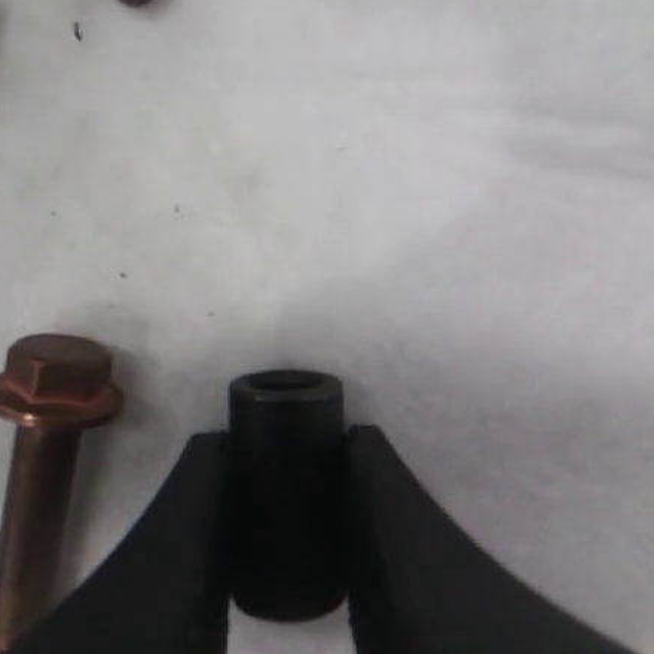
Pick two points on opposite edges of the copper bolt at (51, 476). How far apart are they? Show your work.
Real span ~ 4.0 cm
Edges: (50, 600), (53, 334)
Apparent span = sqrt((53 - 50)**2 + (600 - 334)**2) = 266 px
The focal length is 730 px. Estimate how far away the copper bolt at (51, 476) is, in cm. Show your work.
Depth = focal length * real span / apparent span = 730 * 4.0 / 266 = 11.0 cm
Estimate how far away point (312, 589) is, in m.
0.10
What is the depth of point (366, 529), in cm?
8.4
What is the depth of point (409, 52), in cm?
10.5
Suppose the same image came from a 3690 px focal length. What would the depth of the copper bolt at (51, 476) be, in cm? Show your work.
Depth = focal length * real span / apparent span = 3690 * 4.0 / 266 = 55.5 cm
